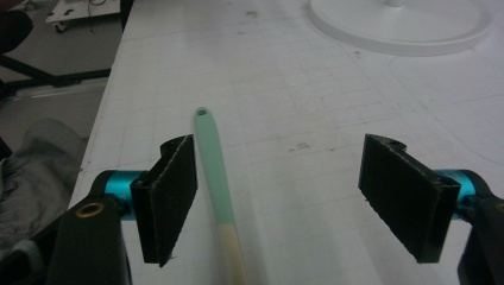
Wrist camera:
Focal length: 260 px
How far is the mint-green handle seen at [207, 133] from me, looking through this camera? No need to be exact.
The mint-green handle seen at [207, 133] sits about 20 cm away.

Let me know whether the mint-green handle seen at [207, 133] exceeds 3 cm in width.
No

